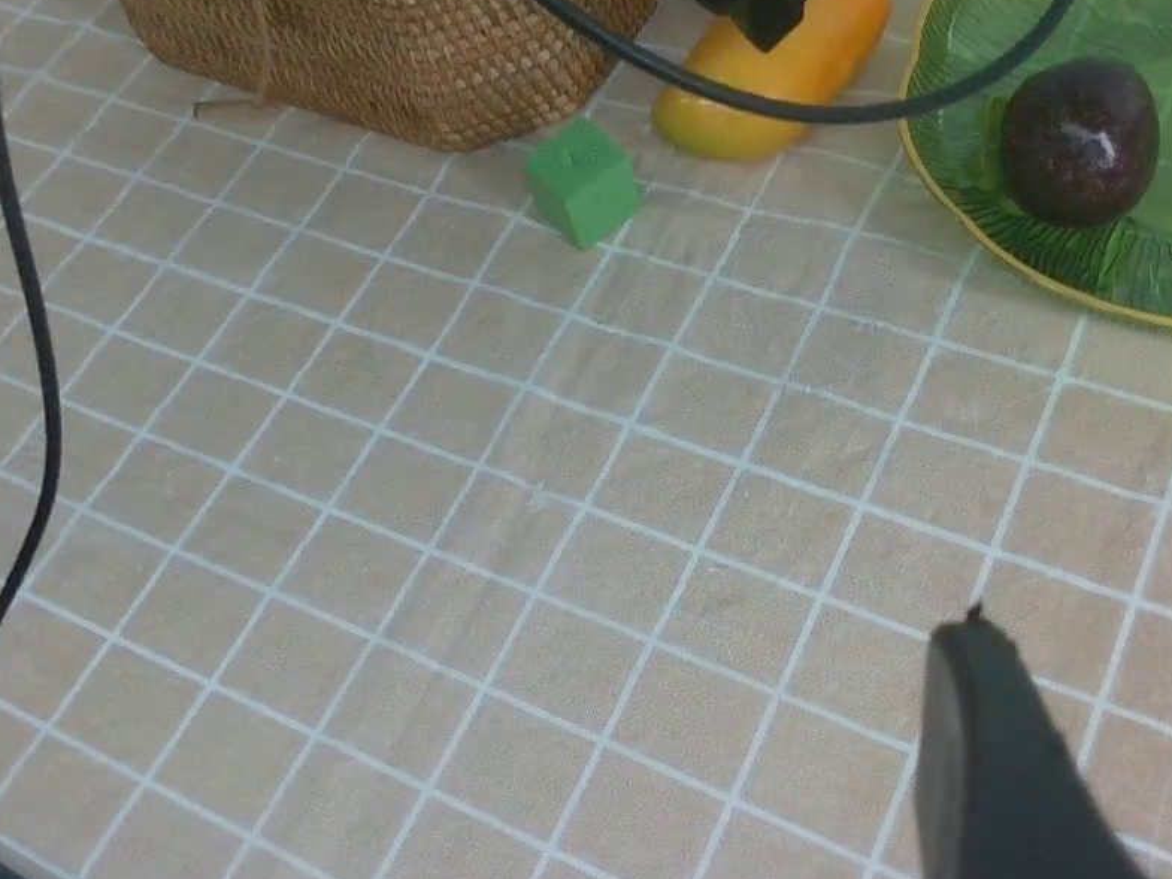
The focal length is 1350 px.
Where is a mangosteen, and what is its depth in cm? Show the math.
Pixel: (1081, 112)
Endpoints: (1079, 60), (1079, 227)
Size in the image = 227 − 60 = 167 px
True size ≈ 6.2 cm
Depth = focal length × true size / size in the image = 1350 × 6.2 / 167 = 50.1 cm
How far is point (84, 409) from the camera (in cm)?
58.6
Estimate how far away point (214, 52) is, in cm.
66.5
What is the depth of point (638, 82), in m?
0.639
